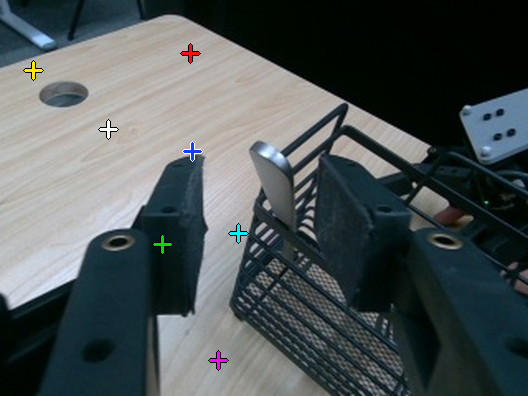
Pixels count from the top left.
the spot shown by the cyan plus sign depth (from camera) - 11.8 inches
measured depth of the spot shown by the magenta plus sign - 9.0 inches
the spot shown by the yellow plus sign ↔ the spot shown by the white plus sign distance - 5.5 inches
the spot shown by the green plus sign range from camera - 3.1 inches
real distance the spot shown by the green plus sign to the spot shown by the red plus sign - 17.9 inches
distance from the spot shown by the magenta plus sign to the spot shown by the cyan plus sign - 4.1 inches
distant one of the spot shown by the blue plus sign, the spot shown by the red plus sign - the spot shown by the red plus sign
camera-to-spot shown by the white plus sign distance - 13.9 inches
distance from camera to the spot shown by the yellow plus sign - 15.5 inches
